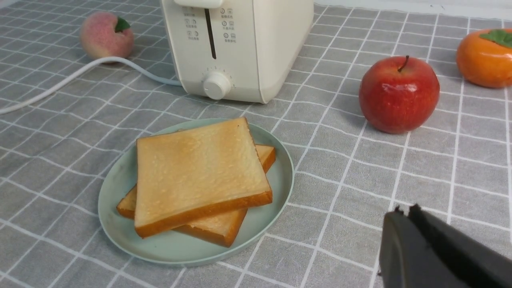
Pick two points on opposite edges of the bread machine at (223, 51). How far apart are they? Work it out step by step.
Real size ≈ 17.0 cm
Edge pixels: (171, 51), (299, 51)
Apparent size = 299 - 171 = 128 px
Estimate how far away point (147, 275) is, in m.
0.301
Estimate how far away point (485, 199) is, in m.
0.331
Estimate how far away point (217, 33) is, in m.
0.387
